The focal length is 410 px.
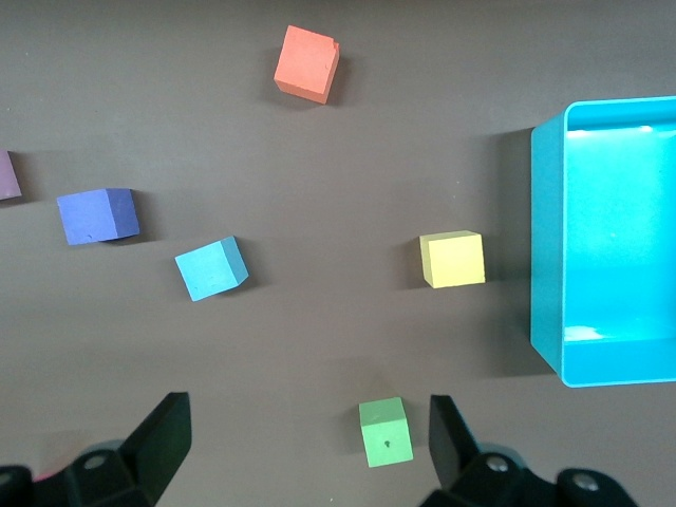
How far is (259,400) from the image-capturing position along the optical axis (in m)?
0.584

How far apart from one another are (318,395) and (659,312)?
485 millimetres

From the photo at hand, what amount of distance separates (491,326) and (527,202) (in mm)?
176

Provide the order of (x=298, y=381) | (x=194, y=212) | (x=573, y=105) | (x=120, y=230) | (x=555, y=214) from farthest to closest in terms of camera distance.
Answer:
(x=298, y=381), (x=194, y=212), (x=120, y=230), (x=555, y=214), (x=573, y=105)

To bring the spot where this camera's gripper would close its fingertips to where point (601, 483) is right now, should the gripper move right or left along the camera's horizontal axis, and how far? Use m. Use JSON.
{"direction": "right", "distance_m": 0.071}

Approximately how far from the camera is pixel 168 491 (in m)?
0.608

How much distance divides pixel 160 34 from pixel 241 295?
348 millimetres

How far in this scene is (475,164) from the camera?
53.0 cm

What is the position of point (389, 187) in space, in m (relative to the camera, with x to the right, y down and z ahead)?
(0.063, -0.089, 0.536)

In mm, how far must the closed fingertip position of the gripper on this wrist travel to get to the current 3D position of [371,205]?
399

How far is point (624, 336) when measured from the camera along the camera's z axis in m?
0.561

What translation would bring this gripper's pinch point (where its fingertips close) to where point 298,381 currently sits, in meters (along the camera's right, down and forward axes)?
(-0.049, 0.120, 0.415)

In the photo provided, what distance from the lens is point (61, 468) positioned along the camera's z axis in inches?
23.72

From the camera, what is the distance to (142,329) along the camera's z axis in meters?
0.568

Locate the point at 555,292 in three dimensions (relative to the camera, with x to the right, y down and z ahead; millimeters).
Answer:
(251, 43, 477)

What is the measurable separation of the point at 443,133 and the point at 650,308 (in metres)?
0.373

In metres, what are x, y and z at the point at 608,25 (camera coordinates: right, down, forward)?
(0.334, -0.286, 0.504)

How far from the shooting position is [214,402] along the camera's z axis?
0.585 meters

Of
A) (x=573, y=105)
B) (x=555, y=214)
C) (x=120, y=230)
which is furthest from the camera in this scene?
(x=120, y=230)

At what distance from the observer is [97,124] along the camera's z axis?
1.723 feet

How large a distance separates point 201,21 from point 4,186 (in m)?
0.328

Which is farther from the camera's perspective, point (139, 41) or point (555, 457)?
point (555, 457)

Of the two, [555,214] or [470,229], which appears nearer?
[555,214]

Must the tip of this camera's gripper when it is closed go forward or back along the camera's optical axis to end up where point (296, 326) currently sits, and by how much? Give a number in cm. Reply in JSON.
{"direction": "forward", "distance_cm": 40.2}

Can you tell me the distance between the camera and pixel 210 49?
51.0 cm

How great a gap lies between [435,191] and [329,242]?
155 mm
